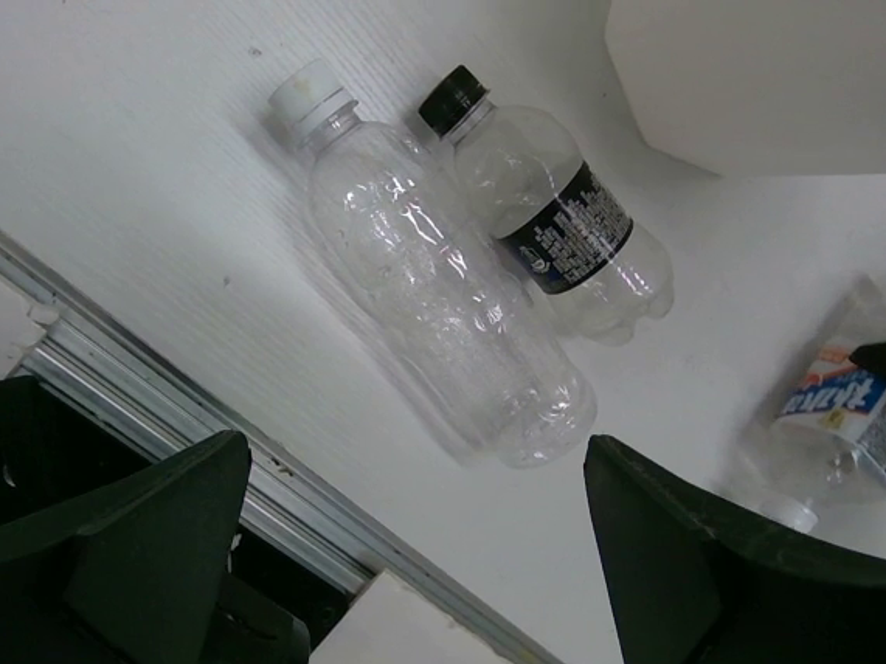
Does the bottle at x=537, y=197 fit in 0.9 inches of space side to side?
no

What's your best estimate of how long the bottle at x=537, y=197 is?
approx. 5.8 inches

